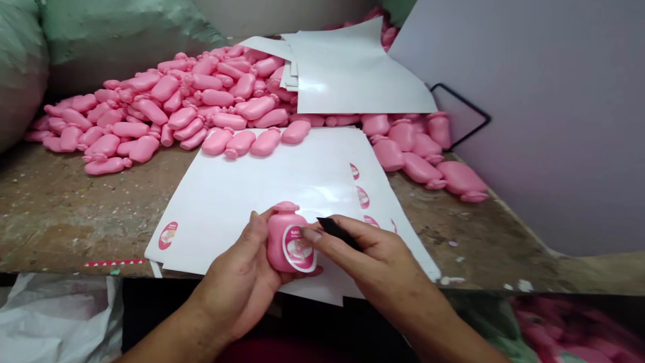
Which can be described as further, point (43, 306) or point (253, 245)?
point (43, 306)

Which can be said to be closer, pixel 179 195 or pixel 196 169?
pixel 179 195

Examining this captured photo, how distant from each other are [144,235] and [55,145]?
36.4 centimetres

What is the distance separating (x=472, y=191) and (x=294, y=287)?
304 millimetres

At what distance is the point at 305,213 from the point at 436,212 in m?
0.190

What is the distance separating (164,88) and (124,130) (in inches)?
5.64

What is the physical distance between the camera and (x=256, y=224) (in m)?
0.176

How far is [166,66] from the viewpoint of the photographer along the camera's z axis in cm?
37.7

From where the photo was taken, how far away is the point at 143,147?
0.309 metres

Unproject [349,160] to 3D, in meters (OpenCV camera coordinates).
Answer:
(0.038, -0.046, 0.396)

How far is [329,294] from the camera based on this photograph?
0.248 m

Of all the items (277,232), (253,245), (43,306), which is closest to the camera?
(253,245)

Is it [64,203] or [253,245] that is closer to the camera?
[253,245]

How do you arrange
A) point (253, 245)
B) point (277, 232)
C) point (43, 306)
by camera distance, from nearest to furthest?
point (253, 245) → point (277, 232) → point (43, 306)

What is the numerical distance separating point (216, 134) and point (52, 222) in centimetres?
34.7

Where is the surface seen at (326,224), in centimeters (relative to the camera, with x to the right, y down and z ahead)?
(0.1, 4.8, 19.7)

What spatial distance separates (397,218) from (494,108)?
26.1 cm

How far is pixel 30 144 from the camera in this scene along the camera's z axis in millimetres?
263

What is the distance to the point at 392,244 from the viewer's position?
0.654ft

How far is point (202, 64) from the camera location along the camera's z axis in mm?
400

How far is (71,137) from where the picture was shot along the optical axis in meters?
0.271

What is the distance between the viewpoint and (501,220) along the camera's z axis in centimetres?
40.9

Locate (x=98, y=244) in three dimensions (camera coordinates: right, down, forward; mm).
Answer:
(-311, 128, 212)
